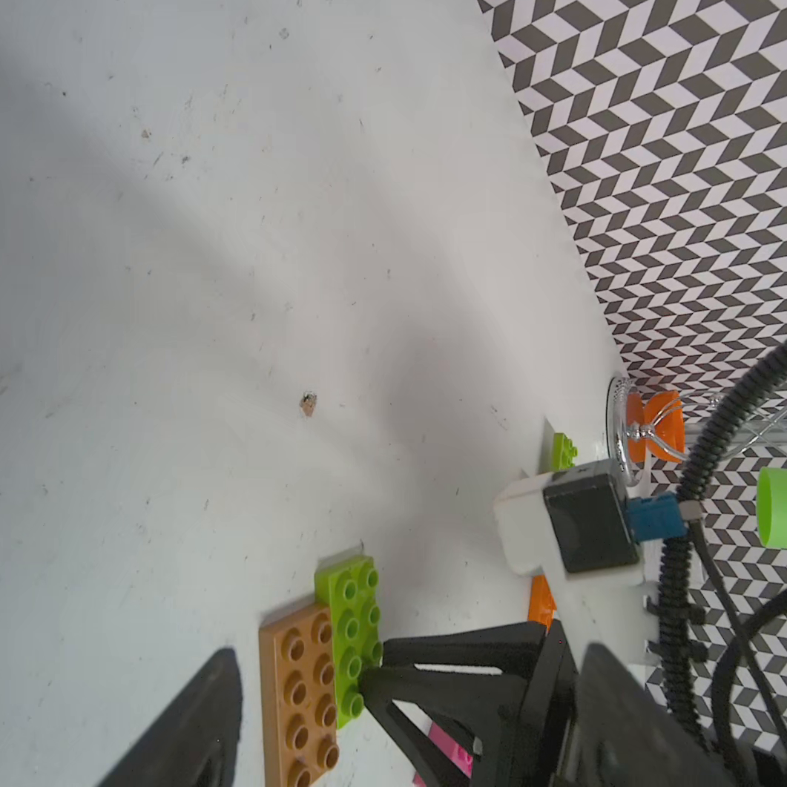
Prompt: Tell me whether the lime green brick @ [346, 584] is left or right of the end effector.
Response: Left

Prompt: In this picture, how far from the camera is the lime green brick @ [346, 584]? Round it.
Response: 23 centimetres

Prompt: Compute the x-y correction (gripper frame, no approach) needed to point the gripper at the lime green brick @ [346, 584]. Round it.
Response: Left 2 centimetres, down 10 centimetres

